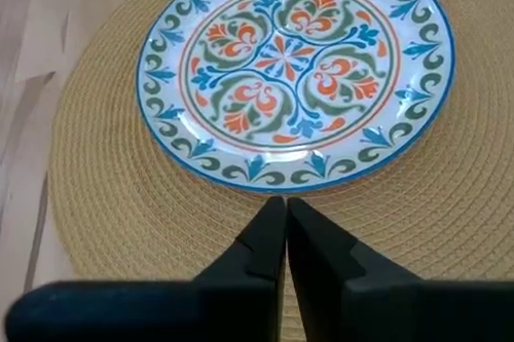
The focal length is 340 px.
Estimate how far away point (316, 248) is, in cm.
7.1
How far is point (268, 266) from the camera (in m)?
0.06
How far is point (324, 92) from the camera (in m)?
0.22
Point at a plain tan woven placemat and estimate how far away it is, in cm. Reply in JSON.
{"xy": [469, 210], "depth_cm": 17.7}
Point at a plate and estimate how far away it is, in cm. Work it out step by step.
Pixel: (295, 66)
Endpoints: (137, 82), (450, 82)
Size in pixels = 450 - 137 = 313 px
True size ≈ 20.0 cm
Distance = focal length × true size / size in pixels = 340 × 20.0 / 313 = 21.7 cm
